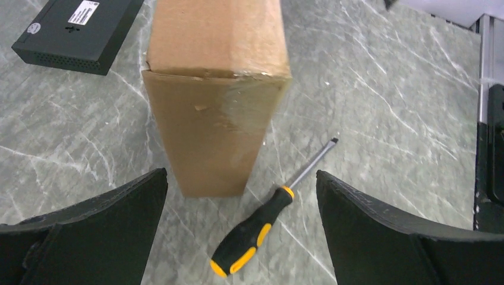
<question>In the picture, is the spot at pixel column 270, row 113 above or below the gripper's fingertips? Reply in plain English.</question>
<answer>In the picture, the spot at pixel column 270, row 113 is above the gripper's fingertips.</answer>
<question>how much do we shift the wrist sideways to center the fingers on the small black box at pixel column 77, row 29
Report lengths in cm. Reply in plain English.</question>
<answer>Seen from the wrist camera, the small black box at pixel column 77, row 29 is offset from the fingertips by 21.5 cm left.</answer>
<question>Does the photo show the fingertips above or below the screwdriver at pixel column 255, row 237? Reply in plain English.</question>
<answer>The fingertips appear above the screwdriver at pixel column 255, row 237 in the photo.</answer>
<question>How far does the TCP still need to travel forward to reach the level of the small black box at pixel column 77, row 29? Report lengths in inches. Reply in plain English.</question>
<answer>The gripper's remaining advance to be level with the small black box at pixel column 77, row 29 is 9.1 in.</answer>
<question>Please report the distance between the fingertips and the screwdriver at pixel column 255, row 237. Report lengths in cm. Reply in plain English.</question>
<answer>The gap from the gripper tips to the screwdriver at pixel column 255, row 237 is around 10.2 cm.</answer>
